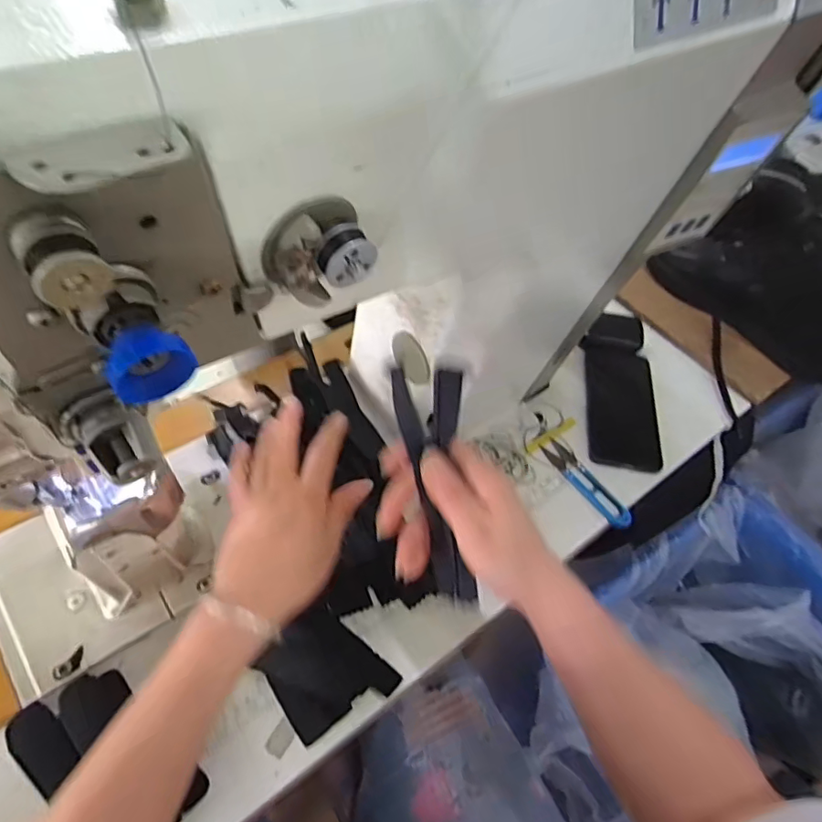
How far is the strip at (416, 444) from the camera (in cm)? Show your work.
Edges: (437, 367), (453, 598)
Real size across the line of sight ≈ 14.8 cm
Size in the image = √((453 − 437)² + (598 − 367)²) = 232 px
Focal length ≈ 540 px
Depth = focal length × real size / size in the image = 540 × 14.8 / 232 = 34.4 cm
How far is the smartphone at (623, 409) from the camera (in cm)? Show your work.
Edges: (617, 348), (627, 470)
Real size across the line of sight ≈ 14.0 cm
Size in the image = √((627 − 617)² + (470 − 348)²) = 122 px
Depth = focal length × real size / size in the image = 540 × 14.0 / 122 = 62.0 cm
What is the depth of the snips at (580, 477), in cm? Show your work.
Edges: (548, 441), (629, 527)
Real size across the line of sight ≈ 12.3 cm
Size in the image = √((629 − 548)² + (527 − 441)²) = 118 px
Depth = focal length × real size / size in the image = 540 × 12.3 / 118 = 56.3 cm
